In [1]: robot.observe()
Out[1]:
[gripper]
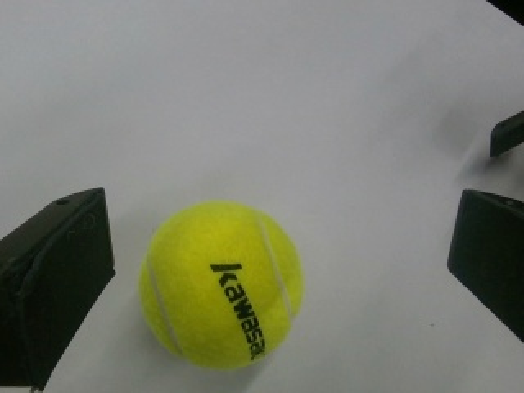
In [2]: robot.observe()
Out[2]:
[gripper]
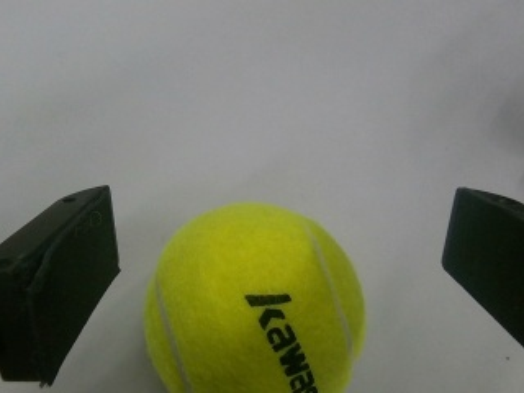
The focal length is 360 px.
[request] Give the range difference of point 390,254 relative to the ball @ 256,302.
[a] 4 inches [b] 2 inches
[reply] [a] 4 inches
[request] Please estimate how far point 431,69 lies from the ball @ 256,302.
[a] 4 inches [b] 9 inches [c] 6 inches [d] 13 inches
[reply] [b] 9 inches
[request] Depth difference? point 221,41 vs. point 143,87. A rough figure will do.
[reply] 1 inch
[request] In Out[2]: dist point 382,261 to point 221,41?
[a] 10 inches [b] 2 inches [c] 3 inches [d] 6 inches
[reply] [d] 6 inches
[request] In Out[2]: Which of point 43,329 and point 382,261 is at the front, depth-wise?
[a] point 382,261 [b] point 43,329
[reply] [b] point 43,329
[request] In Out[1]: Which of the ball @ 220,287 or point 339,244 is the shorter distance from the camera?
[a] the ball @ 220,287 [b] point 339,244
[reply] [a] the ball @ 220,287
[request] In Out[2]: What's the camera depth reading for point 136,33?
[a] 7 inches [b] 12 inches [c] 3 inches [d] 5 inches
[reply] [a] 7 inches
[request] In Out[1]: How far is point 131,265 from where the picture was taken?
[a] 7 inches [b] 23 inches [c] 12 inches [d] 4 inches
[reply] [a] 7 inches
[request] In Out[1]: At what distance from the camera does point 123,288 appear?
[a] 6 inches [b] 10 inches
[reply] [a] 6 inches
